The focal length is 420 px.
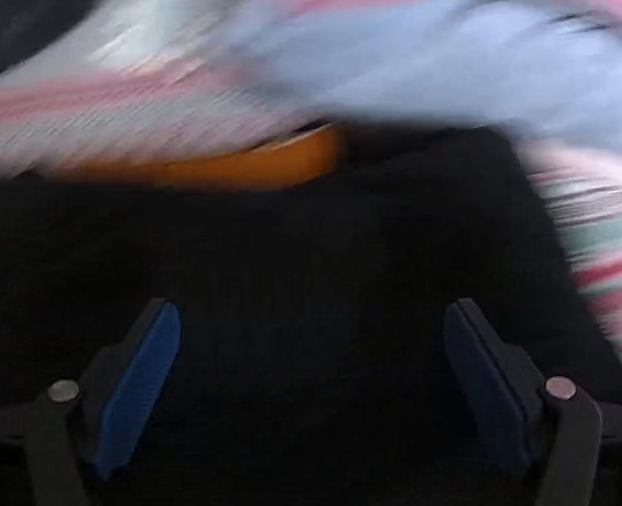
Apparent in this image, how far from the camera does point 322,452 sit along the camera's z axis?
0.161 metres

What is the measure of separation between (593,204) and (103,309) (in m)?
0.386

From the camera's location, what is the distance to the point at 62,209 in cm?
21.9

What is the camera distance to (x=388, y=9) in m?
0.239

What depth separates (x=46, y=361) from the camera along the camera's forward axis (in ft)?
0.542

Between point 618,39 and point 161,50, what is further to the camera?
point 161,50

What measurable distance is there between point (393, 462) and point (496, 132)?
0.249 metres

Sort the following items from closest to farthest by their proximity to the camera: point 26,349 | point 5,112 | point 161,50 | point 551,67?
1. point 26,349
2. point 551,67
3. point 5,112
4. point 161,50

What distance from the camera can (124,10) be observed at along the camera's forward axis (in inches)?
18.17

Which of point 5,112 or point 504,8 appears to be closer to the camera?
point 504,8

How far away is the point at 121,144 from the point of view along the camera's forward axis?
0.307 m

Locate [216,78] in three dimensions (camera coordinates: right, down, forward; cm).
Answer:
(-8.7, -15.6, 34.5)

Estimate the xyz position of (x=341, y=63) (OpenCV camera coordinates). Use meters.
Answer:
(0.022, -0.133, 0.271)

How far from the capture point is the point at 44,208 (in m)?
0.217

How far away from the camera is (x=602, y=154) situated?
0.954 ft

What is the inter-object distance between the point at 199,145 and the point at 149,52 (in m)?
0.180

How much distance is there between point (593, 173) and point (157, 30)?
0.501 meters

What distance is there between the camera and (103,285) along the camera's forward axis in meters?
0.195

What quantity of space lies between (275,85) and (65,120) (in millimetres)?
199

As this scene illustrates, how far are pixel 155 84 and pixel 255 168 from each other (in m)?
0.170

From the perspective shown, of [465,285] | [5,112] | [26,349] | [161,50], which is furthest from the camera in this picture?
[161,50]

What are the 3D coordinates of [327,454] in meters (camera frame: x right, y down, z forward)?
(0.007, 0.085, 0.161)
